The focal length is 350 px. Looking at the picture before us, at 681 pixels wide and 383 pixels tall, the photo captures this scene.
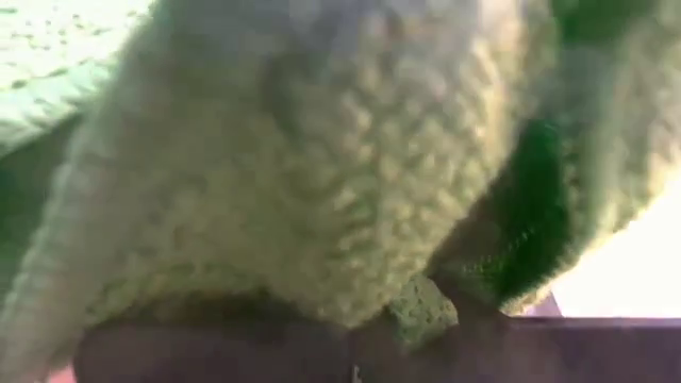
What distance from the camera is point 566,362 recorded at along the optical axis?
1.44 inches

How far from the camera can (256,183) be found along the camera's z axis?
0.057 m

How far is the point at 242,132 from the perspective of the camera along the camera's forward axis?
0.054 metres

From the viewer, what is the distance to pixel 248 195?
58 millimetres

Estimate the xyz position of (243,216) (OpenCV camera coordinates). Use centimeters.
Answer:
(-1.7, 0.4, 5.9)

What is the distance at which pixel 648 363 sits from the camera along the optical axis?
3.6cm

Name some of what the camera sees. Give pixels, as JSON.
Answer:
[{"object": "cloth", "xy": [318, 159]}]

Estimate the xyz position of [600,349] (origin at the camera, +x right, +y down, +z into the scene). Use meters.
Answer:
(0.028, 0.017, 0.036)

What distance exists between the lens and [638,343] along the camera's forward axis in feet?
0.119

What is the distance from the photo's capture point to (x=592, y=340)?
37mm

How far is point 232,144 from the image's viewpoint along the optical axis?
0.054 m
